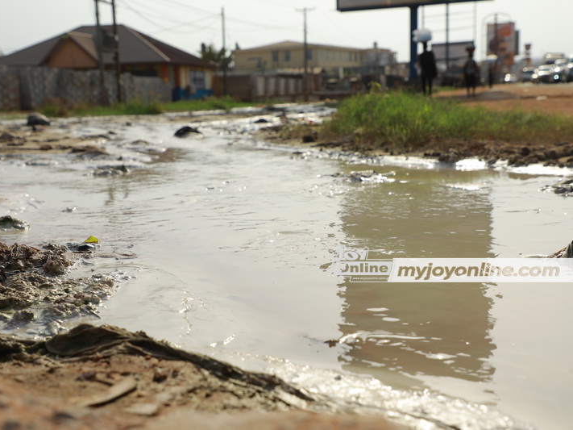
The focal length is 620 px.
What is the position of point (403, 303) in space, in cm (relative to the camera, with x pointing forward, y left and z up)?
(267, -50, -38)

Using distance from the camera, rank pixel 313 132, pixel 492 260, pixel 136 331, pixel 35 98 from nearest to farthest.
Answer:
pixel 136 331
pixel 492 260
pixel 313 132
pixel 35 98

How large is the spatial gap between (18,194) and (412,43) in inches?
771

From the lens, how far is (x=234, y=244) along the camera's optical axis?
3.71m

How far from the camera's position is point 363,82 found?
32589 millimetres

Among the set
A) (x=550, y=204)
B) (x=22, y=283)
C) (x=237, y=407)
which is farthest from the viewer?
(x=550, y=204)

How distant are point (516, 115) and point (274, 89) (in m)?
34.1

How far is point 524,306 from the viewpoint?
2615 millimetres

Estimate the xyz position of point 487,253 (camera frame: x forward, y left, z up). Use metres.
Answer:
(3.42, -1.10, -0.21)

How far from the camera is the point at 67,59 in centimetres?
3720

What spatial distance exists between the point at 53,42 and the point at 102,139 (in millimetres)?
29670

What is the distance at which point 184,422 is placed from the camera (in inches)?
59.6

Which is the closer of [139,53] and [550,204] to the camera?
[550,204]

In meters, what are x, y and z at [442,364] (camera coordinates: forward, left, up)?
(2.08, -0.52, -0.49)

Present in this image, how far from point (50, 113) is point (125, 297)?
19925 millimetres

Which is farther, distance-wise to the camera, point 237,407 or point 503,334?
point 503,334

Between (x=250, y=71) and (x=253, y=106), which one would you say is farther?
(x=250, y=71)

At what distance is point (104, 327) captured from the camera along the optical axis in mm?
2105

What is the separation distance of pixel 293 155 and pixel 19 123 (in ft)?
34.5

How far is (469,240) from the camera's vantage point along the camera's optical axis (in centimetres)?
370

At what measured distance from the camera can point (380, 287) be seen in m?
2.89

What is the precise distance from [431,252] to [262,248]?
0.95m

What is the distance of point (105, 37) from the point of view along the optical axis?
29.2 meters
